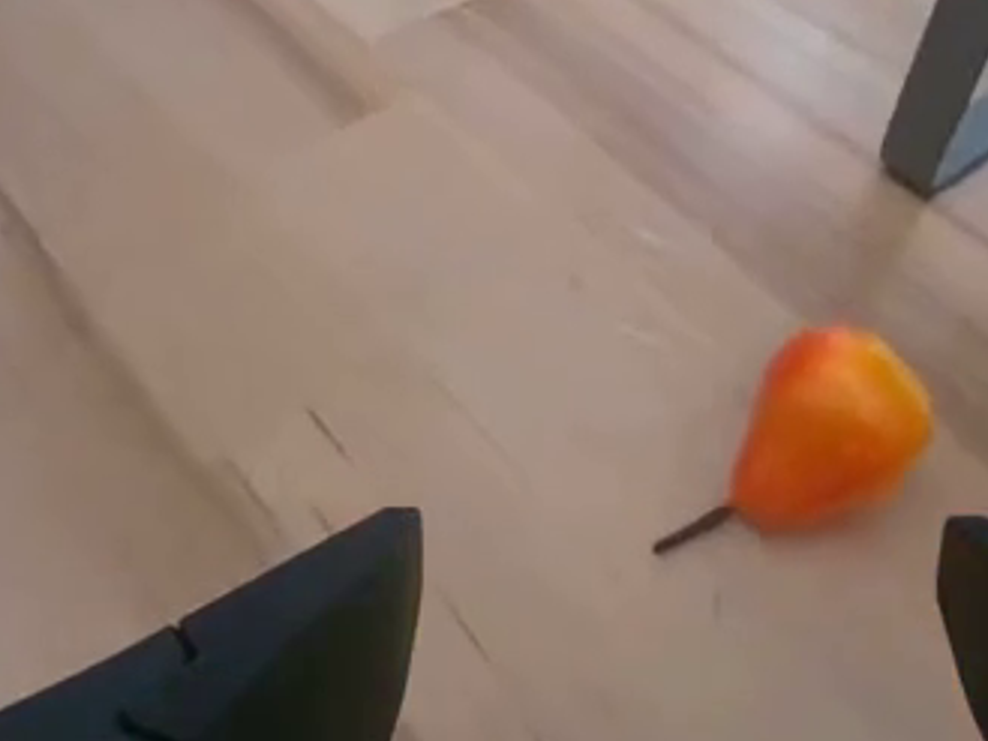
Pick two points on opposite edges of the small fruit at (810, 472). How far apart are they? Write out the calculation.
Physical span ≈ 2.3 cm
Edge pixels: (746, 431), (865, 507)
Span in the image = √((865 − 746)² + (507 − 431)²) = 141 px
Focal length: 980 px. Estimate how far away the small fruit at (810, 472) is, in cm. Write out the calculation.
Depth = focal length × physical span ÷ span in the image = 980 × 2.3 ÷ 141 = 16.0 cm
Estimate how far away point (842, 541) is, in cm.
17.2
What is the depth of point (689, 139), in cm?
23.6
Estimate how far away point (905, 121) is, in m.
0.22
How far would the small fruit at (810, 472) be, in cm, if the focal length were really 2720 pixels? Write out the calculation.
Depth = focal length × physical span ÷ span in the image = 2720 × 2.3 ÷ 141 = 44.4 cm
